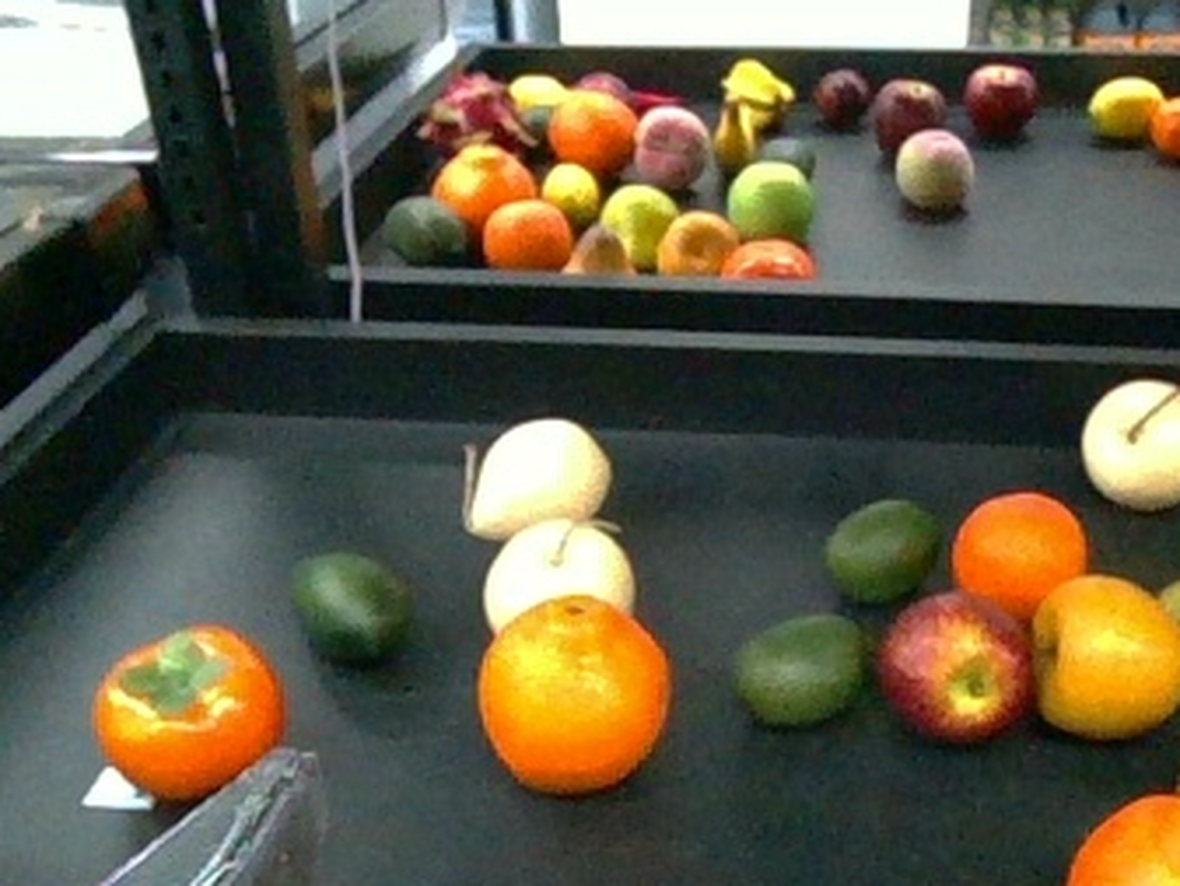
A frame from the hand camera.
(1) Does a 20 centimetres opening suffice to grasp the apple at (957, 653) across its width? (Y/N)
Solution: Y
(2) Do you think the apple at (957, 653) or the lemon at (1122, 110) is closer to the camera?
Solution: apple
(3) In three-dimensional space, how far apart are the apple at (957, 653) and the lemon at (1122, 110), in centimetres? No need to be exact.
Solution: 116
